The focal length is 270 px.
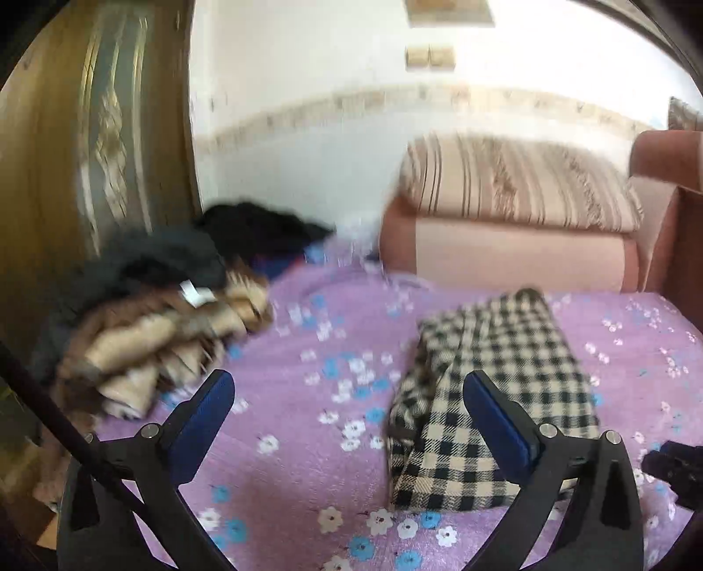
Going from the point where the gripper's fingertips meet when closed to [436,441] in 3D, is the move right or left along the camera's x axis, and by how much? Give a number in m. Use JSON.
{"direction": "right", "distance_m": 0.075}

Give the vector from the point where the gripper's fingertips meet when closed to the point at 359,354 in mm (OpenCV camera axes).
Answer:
(15, 58, 275)

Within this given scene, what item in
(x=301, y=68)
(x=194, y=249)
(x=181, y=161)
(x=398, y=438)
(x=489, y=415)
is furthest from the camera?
(x=181, y=161)

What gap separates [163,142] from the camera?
79.5cm

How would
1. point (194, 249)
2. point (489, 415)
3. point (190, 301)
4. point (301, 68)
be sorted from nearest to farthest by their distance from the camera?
point (489, 415), point (190, 301), point (194, 249), point (301, 68)

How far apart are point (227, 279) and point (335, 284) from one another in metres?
0.239

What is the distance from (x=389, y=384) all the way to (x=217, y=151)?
1.229 m

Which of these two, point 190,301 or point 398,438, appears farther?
point 190,301

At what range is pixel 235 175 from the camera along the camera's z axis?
3.414ft

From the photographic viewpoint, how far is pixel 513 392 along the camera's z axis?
221mm

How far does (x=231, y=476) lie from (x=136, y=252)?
1.161 ft

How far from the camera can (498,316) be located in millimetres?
348

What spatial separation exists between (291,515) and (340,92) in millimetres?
1098

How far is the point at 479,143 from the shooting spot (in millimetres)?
625

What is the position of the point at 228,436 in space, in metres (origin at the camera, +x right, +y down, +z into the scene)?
(-0.142, 0.167, 0.261)

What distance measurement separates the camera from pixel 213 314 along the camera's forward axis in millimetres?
376

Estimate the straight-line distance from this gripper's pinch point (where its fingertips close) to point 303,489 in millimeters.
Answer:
171

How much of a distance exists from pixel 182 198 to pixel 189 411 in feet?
3.954

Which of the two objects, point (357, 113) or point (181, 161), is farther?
point (181, 161)

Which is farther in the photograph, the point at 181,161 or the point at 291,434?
the point at 181,161

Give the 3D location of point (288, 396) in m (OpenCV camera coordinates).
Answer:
(-0.081, 0.134, 0.329)

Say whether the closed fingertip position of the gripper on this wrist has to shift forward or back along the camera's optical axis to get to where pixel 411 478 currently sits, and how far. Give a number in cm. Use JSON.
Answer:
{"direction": "forward", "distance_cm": 4.5}

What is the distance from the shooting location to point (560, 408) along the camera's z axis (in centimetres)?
19.2

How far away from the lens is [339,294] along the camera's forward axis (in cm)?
58.7

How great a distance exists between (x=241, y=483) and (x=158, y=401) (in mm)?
206

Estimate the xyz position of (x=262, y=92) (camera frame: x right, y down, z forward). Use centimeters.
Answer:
(-36.1, -83.2, 84.7)

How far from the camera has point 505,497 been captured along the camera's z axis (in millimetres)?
138
